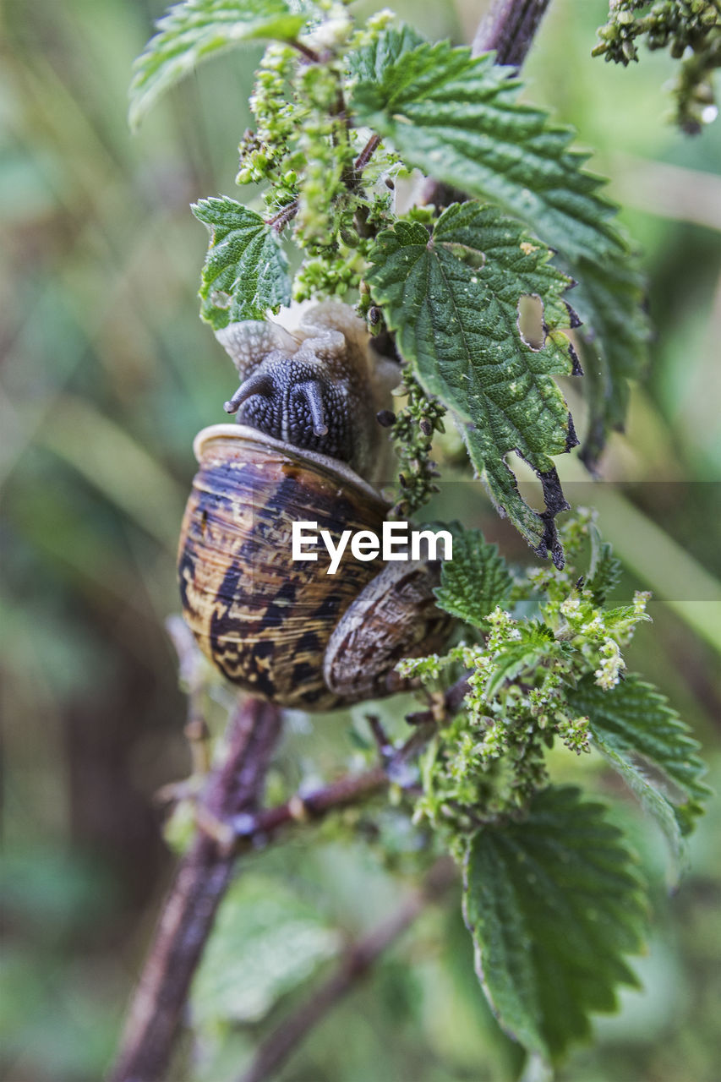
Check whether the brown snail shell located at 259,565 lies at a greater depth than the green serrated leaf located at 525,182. yes
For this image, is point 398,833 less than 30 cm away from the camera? yes
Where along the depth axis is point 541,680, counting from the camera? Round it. Point 541,680 sits about 11 cm away.
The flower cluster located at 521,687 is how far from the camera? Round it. It's roughly 11 cm from the lens.
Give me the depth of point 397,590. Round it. 13 cm or so.
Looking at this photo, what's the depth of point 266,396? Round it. Maybe 13 cm.
